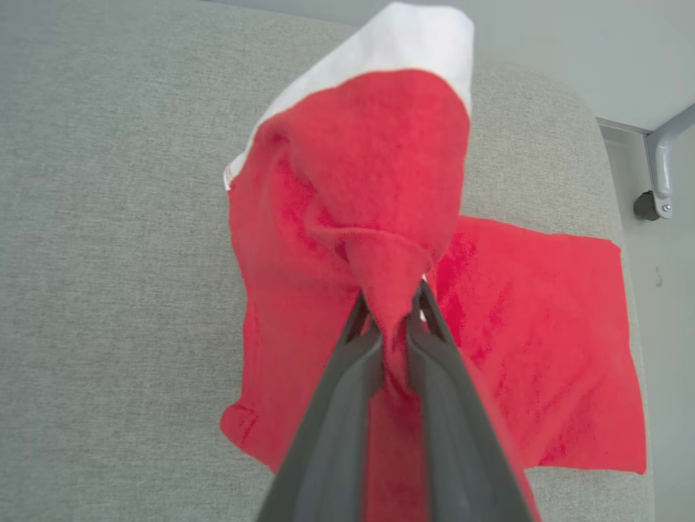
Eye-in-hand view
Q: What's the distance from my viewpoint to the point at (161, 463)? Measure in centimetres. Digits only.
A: 20.9
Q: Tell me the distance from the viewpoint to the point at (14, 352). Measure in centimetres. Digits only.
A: 20.9
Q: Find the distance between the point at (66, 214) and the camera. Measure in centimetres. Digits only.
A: 23.1
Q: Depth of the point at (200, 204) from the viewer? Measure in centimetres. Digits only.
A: 24.6
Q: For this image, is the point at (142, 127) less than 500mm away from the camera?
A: Yep
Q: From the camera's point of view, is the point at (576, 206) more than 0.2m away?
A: Yep
